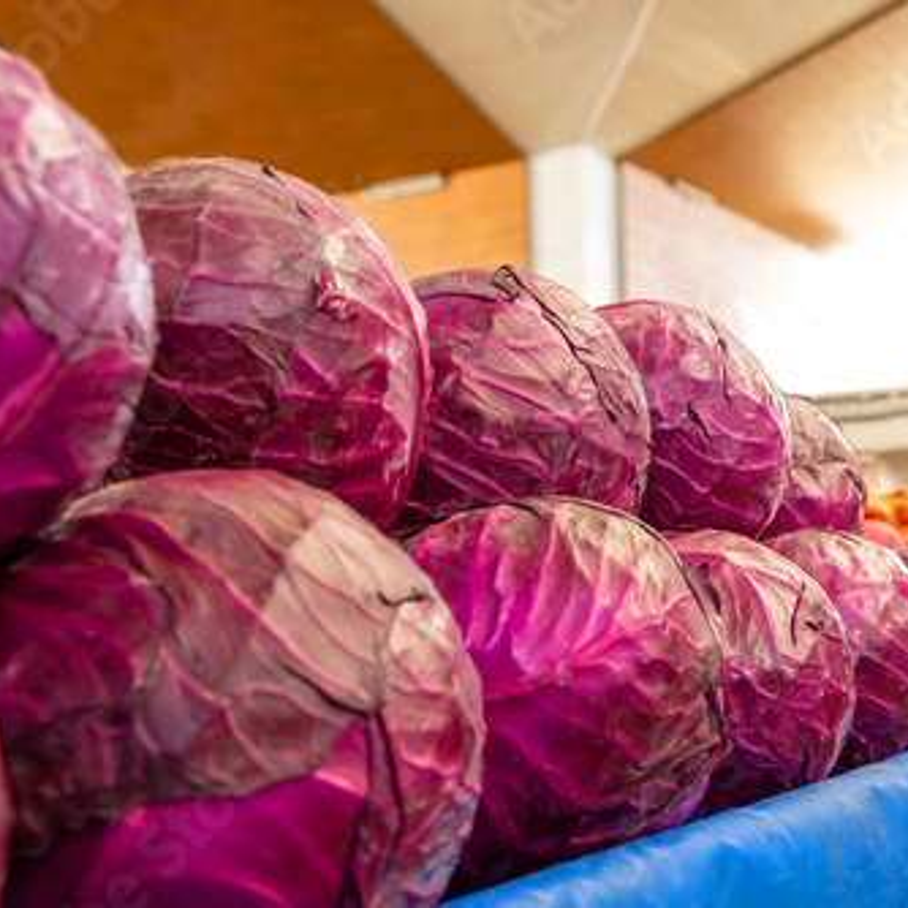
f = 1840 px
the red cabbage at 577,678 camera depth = 87.6cm
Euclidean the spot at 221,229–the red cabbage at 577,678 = 27.2cm
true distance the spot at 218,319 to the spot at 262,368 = 3.0cm
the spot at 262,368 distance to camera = 87.0cm
